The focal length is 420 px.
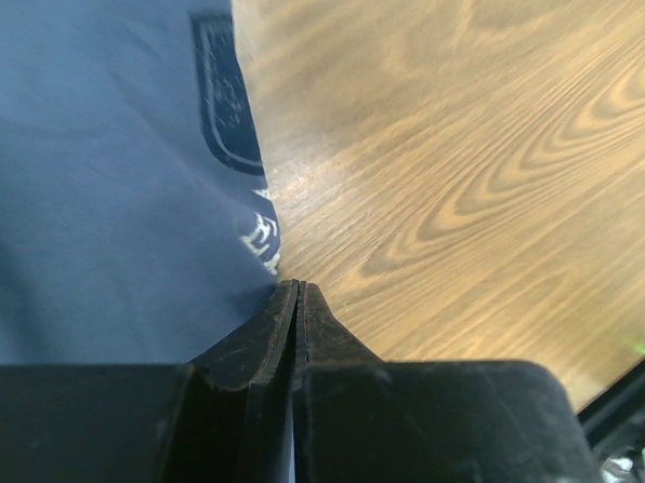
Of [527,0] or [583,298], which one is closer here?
[527,0]

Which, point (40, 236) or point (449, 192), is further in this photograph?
point (449, 192)

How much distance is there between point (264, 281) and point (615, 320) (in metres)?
0.233

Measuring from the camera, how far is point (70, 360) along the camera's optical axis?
0.455ft

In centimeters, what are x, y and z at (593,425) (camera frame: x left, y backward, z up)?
(-18.5, -28.8, -12.5)

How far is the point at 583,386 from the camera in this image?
274mm

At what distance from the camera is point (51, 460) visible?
29 mm

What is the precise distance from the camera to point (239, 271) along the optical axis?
0.501ft

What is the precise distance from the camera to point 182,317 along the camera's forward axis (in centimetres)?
14.8

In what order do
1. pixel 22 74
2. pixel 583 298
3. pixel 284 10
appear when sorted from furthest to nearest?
pixel 583 298 → pixel 284 10 → pixel 22 74

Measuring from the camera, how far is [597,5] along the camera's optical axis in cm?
18.6

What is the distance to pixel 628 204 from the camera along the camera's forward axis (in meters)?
0.235

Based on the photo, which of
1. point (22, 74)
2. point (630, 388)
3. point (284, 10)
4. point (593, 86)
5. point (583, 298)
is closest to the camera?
point (22, 74)

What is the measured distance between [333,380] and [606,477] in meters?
0.384

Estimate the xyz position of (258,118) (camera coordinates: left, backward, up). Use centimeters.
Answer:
(2.2, -14.4, 4.2)

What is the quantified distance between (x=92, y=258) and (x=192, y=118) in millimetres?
54

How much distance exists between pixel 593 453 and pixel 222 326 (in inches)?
11.31

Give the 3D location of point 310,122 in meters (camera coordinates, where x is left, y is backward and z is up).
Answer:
(0.005, -0.152, 0.043)

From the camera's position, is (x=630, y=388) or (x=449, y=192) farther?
(x=630, y=388)

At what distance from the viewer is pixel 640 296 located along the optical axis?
26.7 centimetres

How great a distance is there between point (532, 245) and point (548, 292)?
0.111 feet

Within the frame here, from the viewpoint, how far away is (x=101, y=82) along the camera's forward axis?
11.7 cm
